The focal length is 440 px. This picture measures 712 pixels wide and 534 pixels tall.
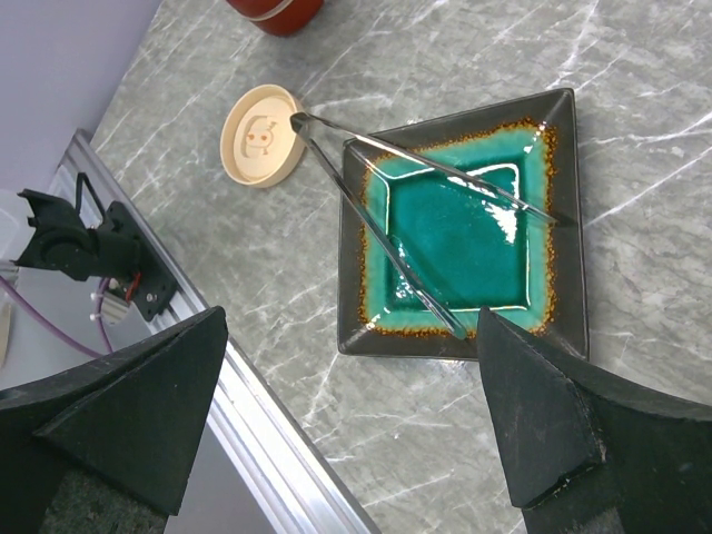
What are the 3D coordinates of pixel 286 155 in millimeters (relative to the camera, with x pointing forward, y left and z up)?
(474, 84, 119)

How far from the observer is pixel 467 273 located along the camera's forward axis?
1.187 ft

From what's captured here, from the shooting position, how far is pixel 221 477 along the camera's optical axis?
0.481 m

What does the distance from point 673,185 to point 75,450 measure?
36.7 centimetres

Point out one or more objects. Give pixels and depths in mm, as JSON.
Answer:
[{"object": "cream lid", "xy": [261, 134], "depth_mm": 509}]

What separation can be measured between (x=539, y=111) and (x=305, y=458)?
0.378 meters

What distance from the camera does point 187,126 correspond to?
0.590 m

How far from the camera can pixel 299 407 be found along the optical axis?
0.443 meters

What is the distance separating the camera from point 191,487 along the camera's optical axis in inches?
19.77

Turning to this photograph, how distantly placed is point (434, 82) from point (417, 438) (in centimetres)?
32.5

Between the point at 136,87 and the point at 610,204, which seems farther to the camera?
the point at 136,87

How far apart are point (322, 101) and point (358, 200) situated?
0.457 ft

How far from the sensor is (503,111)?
0.352m

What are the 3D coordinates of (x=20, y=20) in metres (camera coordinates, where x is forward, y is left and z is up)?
(0.597, 0.473, 0.336)

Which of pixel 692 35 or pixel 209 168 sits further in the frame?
pixel 209 168

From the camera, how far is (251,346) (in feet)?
1.593

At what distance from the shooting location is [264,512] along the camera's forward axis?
1.468ft
